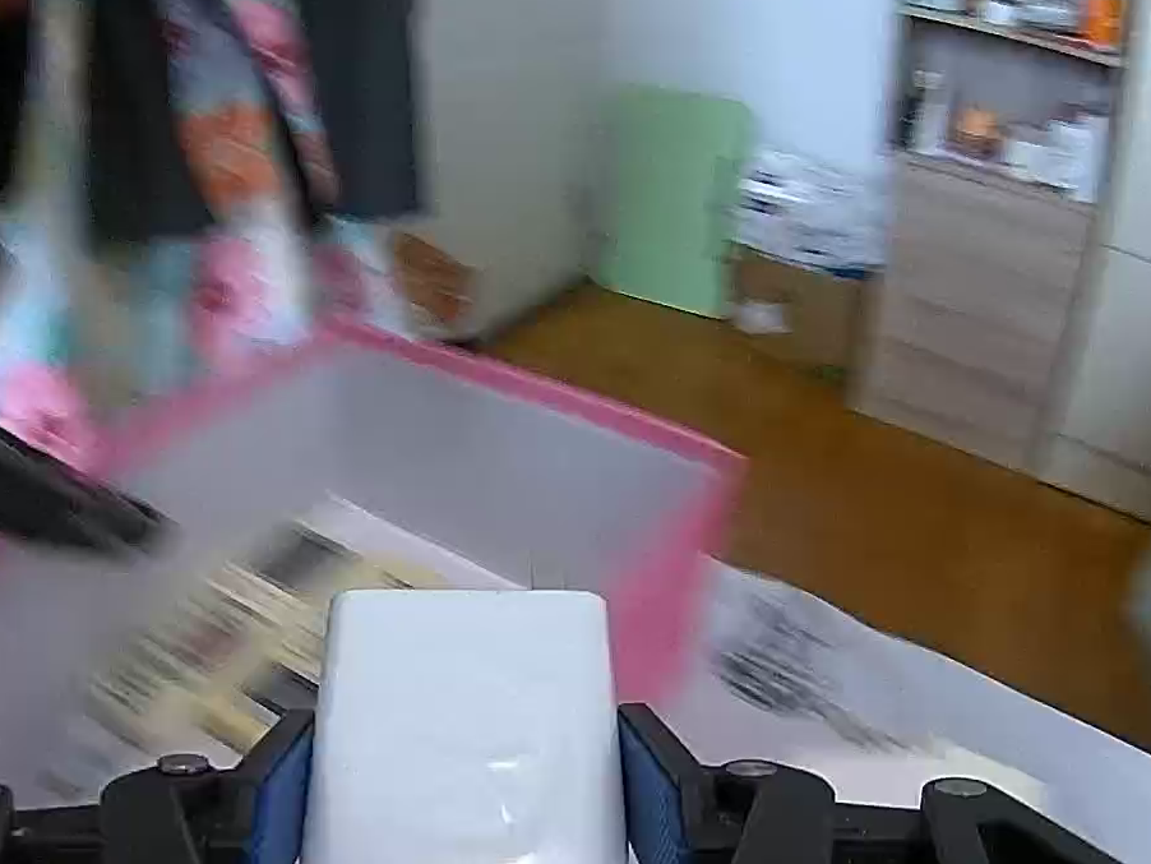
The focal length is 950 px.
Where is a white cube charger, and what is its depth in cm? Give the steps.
Pixel: (465, 809)
Opposite edges: (311, 774), (619, 774)
Apparent size = 619 - 311 = 308 px
True size: about 4.1 cm
Distance = focal length * true size / apparent size = 950 * 4.1 / 308 = 12.6 cm
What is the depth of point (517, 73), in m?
2.105
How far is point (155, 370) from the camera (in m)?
1.178
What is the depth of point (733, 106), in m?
2.197
